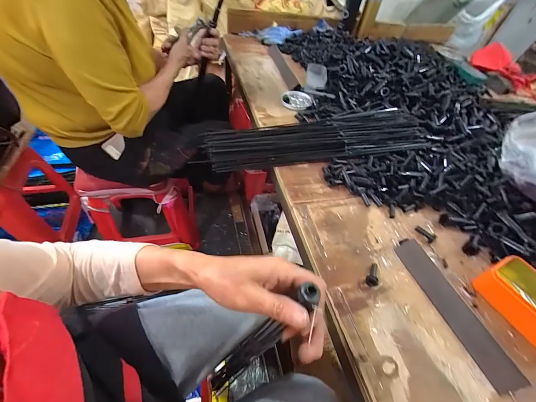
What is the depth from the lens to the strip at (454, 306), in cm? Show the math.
Edges: (398, 243), (516, 391)
True size parallel to the image plane ≈ 28.8 cm
Size in the image = sqrt((516 - 398)^2 + (391 - 243)^2) = 189 px
Focal length ≈ 250 px
Distance = focal length * true size / size in the image = 250 * 28.8 / 189 = 38.1 cm
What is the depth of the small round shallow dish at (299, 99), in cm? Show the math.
Edges: (281, 100), (313, 102)
True size parallel to the image plane ≈ 9.4 cm
Size in the image = sqrt((313 - 281)^2 + (102 - 100)^2) = 32 px
Distance = focal length * true size / size in the image = 250 * 9.4 / 32 = 73.4 cm
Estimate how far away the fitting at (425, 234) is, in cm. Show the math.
Edges: (417, 225), (433, 241)
True size parallel to the image plane ≈ 4.2 cm
Size in the image = sqrt((433 - 417)^2 + (241 - 225)^2) = 23 px
Distance = focal length * true size / size in the image = 250 * 4.2 / 23 = 45.7 cm
